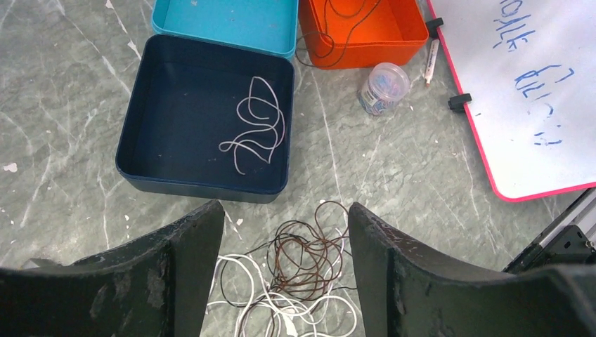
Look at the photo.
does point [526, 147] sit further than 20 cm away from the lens Yes.
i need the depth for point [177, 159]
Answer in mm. Approx. 379 mm.
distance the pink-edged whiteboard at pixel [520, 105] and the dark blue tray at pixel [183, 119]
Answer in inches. Approx. 18.8 in.
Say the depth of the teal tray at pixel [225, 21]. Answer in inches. Approx. 18.0 in.
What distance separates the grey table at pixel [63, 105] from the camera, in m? Approx. 0.367 m.
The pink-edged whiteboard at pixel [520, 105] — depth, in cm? Approx. 43.7 cm.
